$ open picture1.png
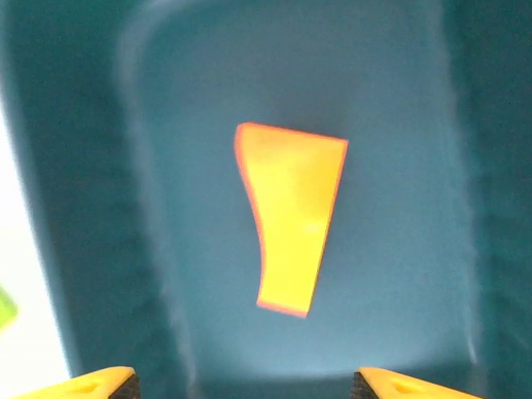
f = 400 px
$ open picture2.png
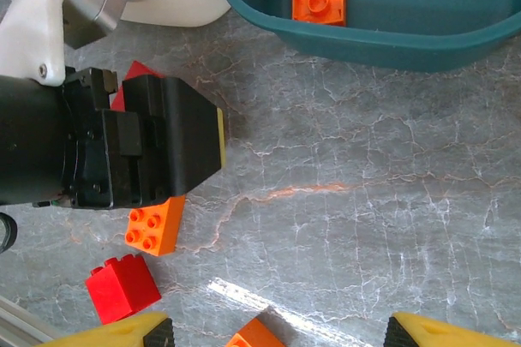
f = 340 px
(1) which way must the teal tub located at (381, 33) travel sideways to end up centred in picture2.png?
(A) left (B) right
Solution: (A) left
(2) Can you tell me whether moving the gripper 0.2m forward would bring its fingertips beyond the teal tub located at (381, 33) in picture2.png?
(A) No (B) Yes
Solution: (B) Yes
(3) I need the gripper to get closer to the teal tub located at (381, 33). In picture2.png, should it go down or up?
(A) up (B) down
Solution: (A) up
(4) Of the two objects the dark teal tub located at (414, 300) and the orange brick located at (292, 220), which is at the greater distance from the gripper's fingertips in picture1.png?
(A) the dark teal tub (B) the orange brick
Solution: (A) the dark teal tub
